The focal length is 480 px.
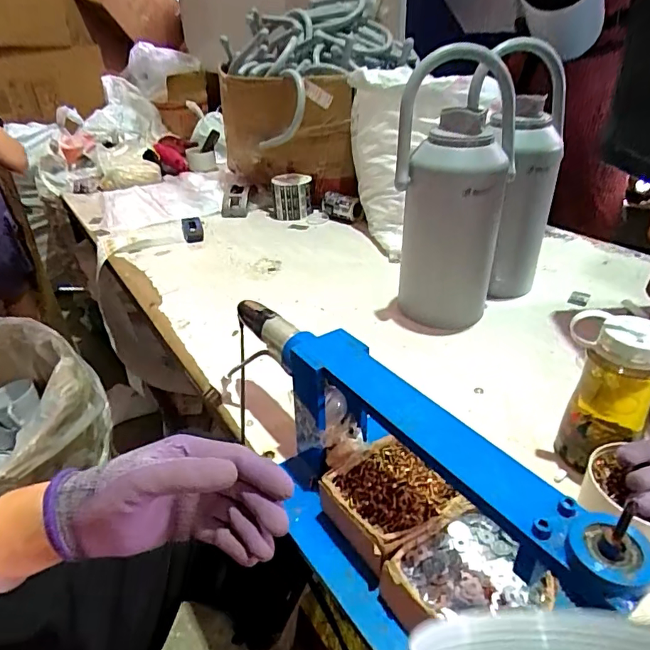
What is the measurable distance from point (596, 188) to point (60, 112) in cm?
216.9

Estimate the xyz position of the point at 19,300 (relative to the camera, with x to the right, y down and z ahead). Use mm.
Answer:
(-963, -77, 1508)

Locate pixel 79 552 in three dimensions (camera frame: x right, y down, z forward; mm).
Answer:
(-167, 154, 324)

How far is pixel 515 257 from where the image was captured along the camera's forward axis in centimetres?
89.3

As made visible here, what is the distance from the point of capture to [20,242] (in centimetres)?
146.0

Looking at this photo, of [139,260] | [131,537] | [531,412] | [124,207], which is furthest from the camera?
[124,207]

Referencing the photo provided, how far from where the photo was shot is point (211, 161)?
1.775 metres

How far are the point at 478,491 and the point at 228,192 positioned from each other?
48.68 inches

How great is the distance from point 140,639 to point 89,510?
27.3 cm

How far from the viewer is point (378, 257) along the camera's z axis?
3.608ft

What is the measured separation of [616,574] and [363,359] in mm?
271

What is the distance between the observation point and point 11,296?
148.5 cm

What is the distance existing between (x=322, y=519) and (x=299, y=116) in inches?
39.01

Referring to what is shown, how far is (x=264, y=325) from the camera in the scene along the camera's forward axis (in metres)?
0.600

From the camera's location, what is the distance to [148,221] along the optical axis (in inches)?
56.22

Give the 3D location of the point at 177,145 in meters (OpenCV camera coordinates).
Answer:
(-0.555, -0.676, 1.799)

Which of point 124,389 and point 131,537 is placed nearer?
point 131,537

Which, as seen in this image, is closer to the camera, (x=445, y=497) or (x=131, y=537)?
(x=131, y=537)

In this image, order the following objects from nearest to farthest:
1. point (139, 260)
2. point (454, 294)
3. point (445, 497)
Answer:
point (445, 497)
point (454, 294)
point (139, 260)

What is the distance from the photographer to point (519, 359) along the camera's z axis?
77.3 cm

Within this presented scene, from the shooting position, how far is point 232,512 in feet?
1.164

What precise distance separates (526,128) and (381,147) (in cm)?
35.6

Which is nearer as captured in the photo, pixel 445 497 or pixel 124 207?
pixel 445 497
